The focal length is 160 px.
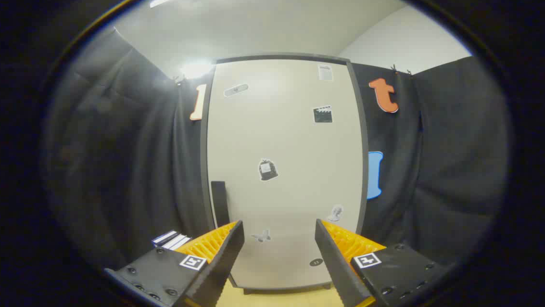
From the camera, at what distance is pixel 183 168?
2.859 feet

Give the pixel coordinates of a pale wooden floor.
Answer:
[263, 306]

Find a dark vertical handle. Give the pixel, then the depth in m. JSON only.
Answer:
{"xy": [220, 203], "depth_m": 0.290}

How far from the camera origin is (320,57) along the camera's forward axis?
1.138 ft

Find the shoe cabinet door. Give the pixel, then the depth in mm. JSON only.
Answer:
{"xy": [285, 172], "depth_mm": 327}

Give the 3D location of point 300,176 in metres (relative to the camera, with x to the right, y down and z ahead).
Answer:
(0.059, 0.056, 0.328)

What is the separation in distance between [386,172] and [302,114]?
2.449ft

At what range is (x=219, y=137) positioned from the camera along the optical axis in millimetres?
330

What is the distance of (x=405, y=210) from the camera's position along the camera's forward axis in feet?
2.336

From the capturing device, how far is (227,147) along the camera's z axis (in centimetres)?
32.8

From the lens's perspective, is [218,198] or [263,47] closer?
[218,198]

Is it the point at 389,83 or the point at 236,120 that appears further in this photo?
the point at 389,83

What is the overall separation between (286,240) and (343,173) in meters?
0.226

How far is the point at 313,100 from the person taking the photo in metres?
0.338

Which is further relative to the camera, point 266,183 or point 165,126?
point 165,126

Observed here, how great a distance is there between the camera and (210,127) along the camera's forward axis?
13.04 inches

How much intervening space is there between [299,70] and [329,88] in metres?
0.092

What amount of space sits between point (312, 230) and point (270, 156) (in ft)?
0.738

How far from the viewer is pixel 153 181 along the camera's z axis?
702 millimetres

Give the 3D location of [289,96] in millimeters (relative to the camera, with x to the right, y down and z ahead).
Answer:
(38, -148, 338)
